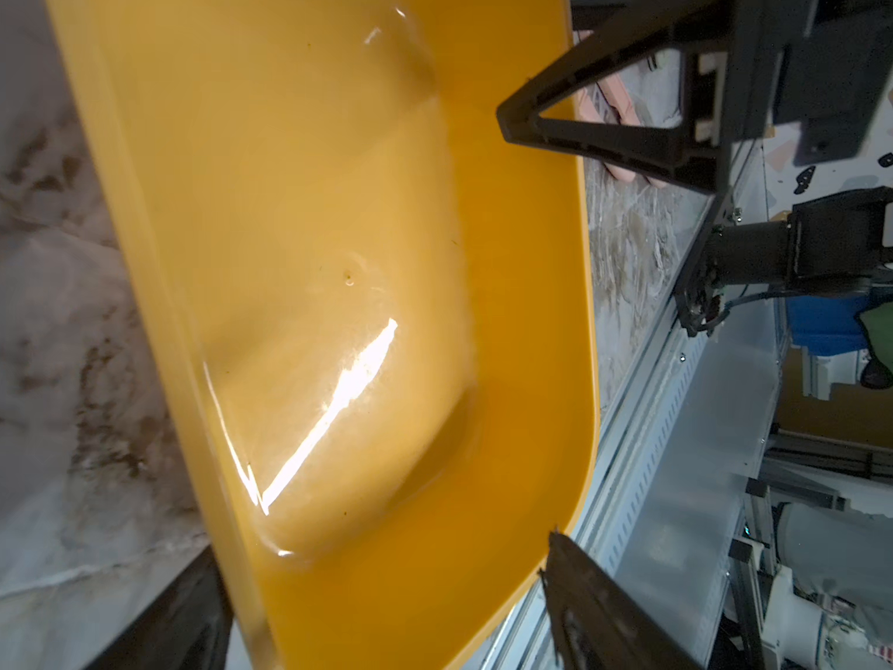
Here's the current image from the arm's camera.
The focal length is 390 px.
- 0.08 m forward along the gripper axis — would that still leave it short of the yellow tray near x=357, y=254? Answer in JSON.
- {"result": true}
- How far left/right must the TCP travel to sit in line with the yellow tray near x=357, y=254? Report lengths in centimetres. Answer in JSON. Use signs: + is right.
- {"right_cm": -1.4}
